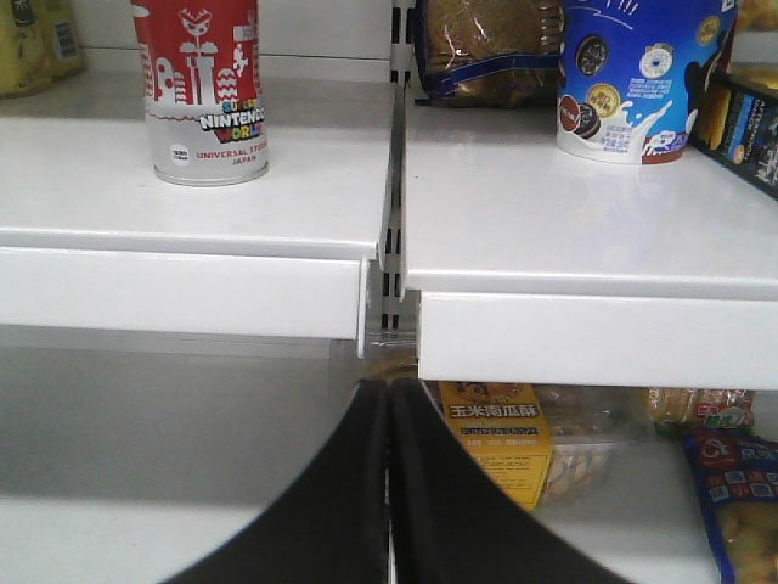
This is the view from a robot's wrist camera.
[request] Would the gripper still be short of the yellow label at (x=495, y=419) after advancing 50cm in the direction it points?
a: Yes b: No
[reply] b
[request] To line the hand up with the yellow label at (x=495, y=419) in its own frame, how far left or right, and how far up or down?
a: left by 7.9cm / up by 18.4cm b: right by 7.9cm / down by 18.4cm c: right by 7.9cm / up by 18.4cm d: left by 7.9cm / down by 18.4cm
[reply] b
